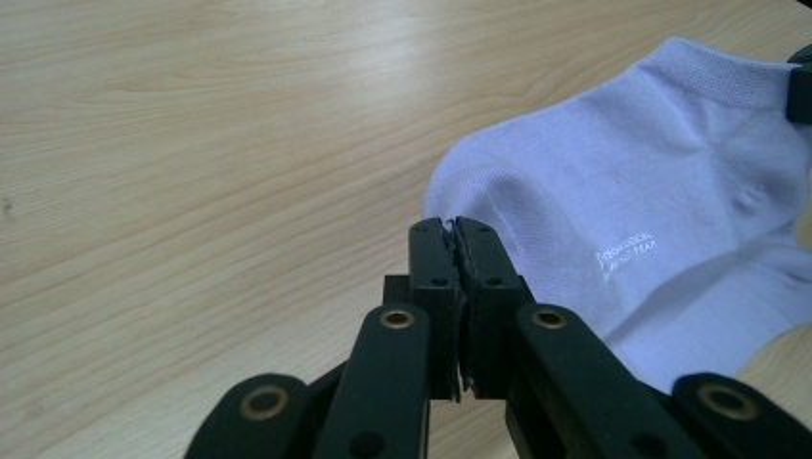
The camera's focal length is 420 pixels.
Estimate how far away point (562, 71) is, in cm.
29.6
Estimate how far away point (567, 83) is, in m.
0.29
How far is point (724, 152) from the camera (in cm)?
16.3
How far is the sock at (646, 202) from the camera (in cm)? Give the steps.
Physical size ≈ 8.0 cm
Edge pixels: (581, 95), (688, 270)
Size in the image = sqrt((688 - 581)^2 + (270 - 95)^2) = 205 px
Depth = focal length * physical size / size in the image = 420 * 8.0 / 205 = 16.4 cm
